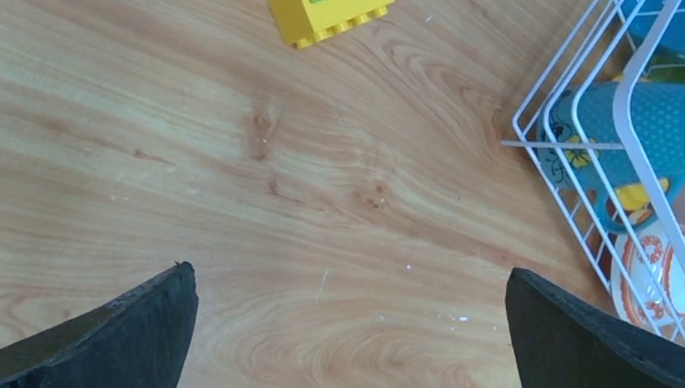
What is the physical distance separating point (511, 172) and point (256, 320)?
24.6 centimetres

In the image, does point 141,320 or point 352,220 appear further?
point 352,220

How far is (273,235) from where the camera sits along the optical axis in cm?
31.1

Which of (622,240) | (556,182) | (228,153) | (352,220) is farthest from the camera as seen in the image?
(622,240)

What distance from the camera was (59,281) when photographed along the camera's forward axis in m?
0.25

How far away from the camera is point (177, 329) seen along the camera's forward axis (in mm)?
133

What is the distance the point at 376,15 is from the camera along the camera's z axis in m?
0.33

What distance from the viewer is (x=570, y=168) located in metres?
0.40

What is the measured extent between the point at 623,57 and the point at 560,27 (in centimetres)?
8.8

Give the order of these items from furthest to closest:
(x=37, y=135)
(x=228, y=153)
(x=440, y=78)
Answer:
1. (x=440, y=78)
2. (x=228, y=153)
3. (x=37, y=135)

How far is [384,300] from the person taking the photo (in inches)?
14.10

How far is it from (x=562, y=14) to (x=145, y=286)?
47.0 centimetres

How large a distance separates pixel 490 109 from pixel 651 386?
368mm

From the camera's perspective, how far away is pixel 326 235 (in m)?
0.33

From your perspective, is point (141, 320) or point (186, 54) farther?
point (186, 54)

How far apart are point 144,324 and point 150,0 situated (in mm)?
211

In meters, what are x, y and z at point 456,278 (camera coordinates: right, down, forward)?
(0.084, 0.063, 0.399)

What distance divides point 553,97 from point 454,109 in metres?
0.07

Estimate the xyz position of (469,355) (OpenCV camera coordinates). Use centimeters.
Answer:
(9.7, 12.3, 40.7)

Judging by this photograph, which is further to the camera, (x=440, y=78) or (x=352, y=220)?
(x=440, y=78)

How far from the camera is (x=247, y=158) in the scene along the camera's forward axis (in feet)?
0.99

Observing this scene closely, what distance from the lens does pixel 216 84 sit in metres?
0.29

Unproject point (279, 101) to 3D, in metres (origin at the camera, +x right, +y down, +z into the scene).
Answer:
(-0.036, -0.053, 0.315)
